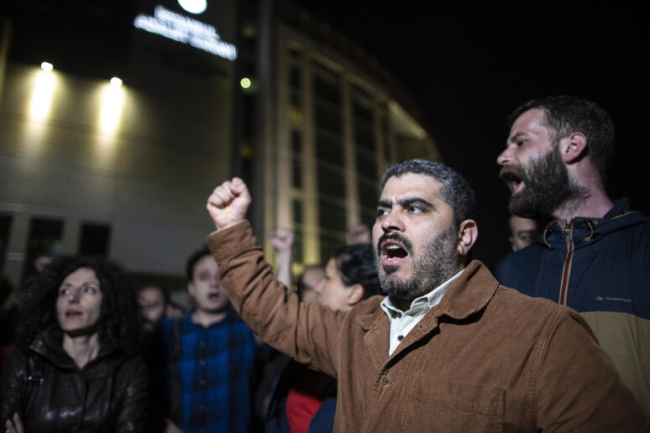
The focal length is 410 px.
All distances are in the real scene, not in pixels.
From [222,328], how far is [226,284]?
4.29 ft

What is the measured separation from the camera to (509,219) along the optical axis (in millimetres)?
2650

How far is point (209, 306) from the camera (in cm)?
302

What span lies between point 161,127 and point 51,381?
1113cm

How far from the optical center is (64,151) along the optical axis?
1084 cm

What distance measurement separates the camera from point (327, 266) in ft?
8.50

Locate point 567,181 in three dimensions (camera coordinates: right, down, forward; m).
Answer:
(1.01, -0.15, 1.72)

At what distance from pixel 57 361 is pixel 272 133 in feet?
50.2

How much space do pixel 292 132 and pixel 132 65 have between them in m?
6.81

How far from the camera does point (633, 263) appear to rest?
148cm

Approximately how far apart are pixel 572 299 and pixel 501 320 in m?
0.47

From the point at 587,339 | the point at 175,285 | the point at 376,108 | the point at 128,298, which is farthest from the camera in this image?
the point at 376,108

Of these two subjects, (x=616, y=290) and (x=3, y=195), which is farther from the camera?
(x=3, y=195)

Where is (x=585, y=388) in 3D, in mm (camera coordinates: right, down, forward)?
(695, 458, 1094)

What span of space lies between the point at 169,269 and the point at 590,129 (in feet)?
38.4

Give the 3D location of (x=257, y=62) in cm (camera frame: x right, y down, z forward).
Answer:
(-301, -687, 1828)

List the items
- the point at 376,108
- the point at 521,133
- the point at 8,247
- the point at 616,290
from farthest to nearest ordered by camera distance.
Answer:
the point at 376,108 > the point at 8,247 > the point at 521,133 > the point at 616,290

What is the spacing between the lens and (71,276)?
275 cm

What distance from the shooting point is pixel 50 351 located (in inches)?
94.2

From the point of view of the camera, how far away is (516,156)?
1.83 m

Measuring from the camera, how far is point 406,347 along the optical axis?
136cm

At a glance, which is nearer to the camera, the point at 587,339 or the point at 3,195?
the point at 587,339

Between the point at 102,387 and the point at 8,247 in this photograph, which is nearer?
the point at 102,387
